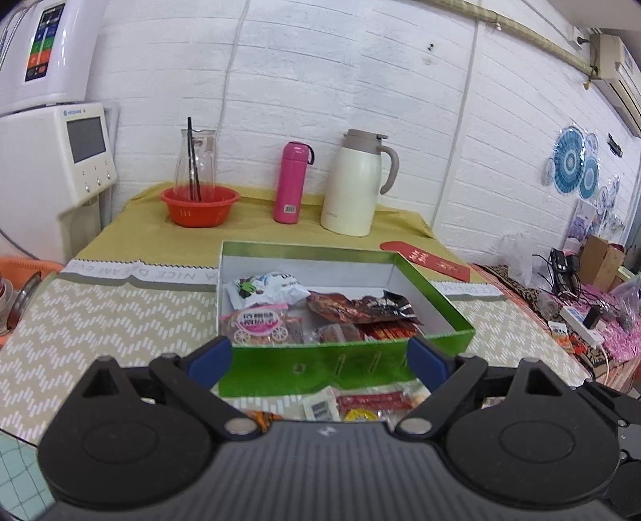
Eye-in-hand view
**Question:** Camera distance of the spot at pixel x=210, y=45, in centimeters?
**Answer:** 54.1

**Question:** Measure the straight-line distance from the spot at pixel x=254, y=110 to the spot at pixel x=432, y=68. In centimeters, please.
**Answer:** 52.1

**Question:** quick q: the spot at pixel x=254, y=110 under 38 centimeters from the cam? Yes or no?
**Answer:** No.

